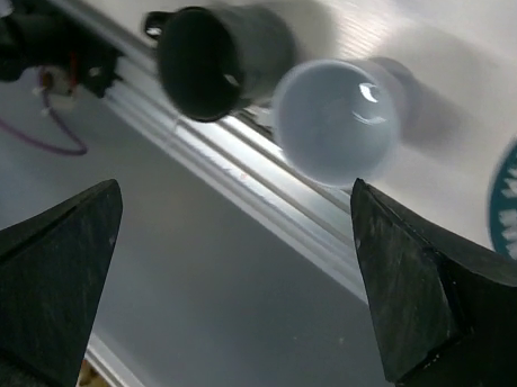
How big is the sideways gap from the hand to the dark mug at pixel <213, 59>, and which way?
(1) 3.0 cm right
(2) 3.0 cm left
-> 2
What advance is still needed to bring the fingertips level with the dark mug at pixel <213, 59>?
(1) 22.7 cm
(2) 15.6 cm
-> 1
